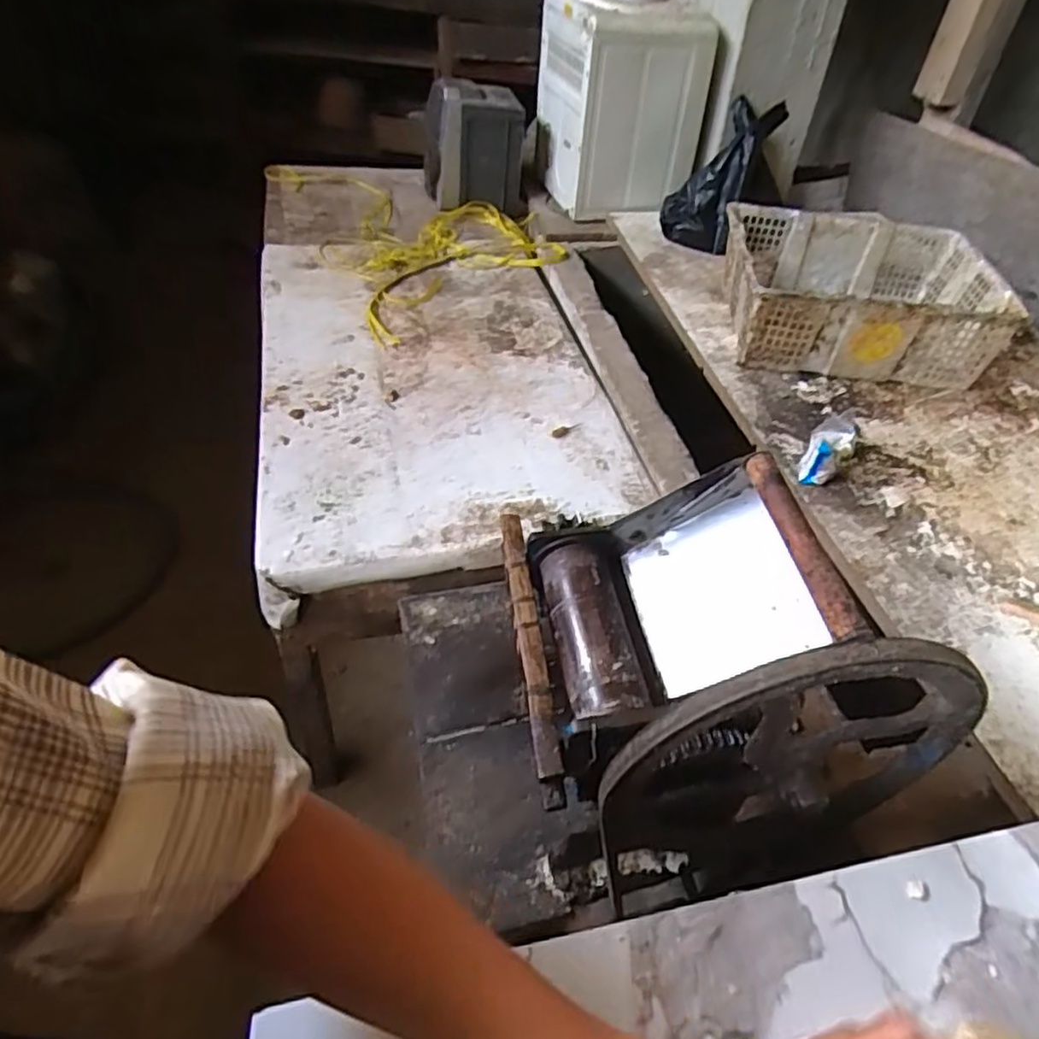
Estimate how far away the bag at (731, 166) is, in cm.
150.6
